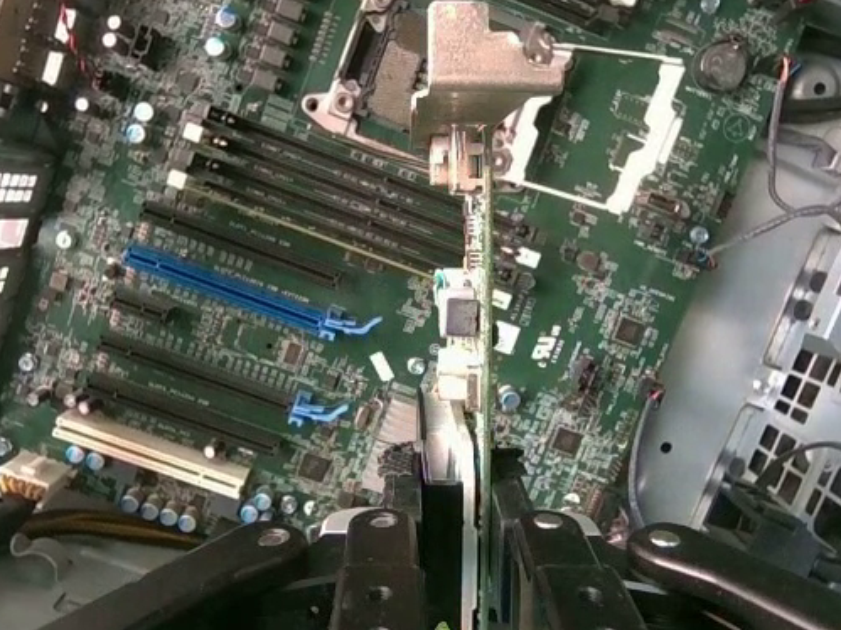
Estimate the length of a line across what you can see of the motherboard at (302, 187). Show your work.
True size ≈ 28.1 cm
Opposite edges: (76, 106), (677, 322)
Size in the image = √((677 - 76)² + (322 - 106)²) = 639 px
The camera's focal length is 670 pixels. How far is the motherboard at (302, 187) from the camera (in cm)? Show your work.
Depth = focal length · true size / size in the image = 670 · 28.1 / 639 = 29.5 cm
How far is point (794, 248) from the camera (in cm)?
32.2
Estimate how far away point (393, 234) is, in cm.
29.4
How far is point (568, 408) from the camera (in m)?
0.309
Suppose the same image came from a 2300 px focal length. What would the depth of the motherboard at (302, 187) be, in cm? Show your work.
Depth = focal length · true size / size in the image = 2300 · 28.1 / 639 = 101.1 cm
